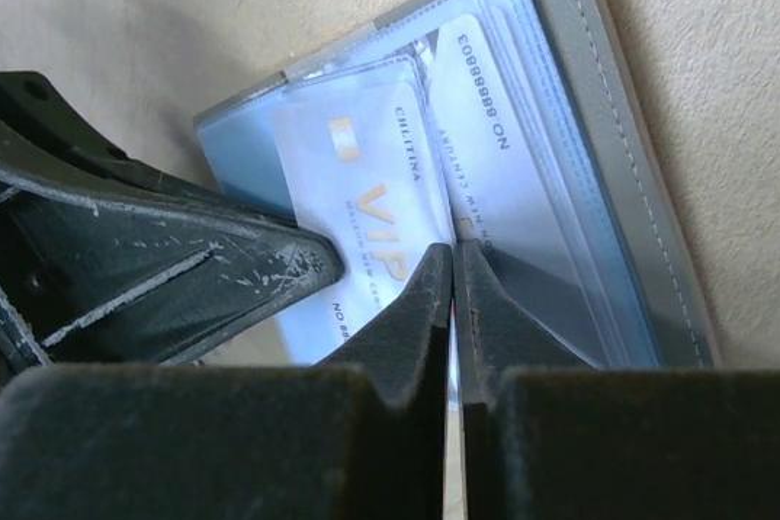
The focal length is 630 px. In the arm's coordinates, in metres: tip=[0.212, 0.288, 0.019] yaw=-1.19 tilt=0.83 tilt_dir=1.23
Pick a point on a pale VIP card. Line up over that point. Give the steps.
Pale VIP card: pixel (360, 169)
Where the gripper would land: (485, 236)
Offset right in the image ≈ -0.031 m
Offset up in the image ≈ 0.014 m
Image right, in the arm's axes = (cos(yaw), sin(yaw)) = (cos(-1.19), sin(-1.19)) = (0.372, -0.928)
Image up, in the arm's axes = (-sin(yaw), cos(yaw)) = (0.928, 0.372)
Move = offset right · image right + offset up · image up = -0.031 · (0.372, -0.928) + 0.014 · (0.928, 0.372) = (0.001, 0.034) m
Goal = tip + move = (0.212, 0.288) + (0.001, 0.034) = (0.213, 0.322) m
Length of the move = √(0.001² + 0.034²) = 0.034 m
Lined up to begin with (within 0.02 m)? 0.034 ≥ 0.02, so no
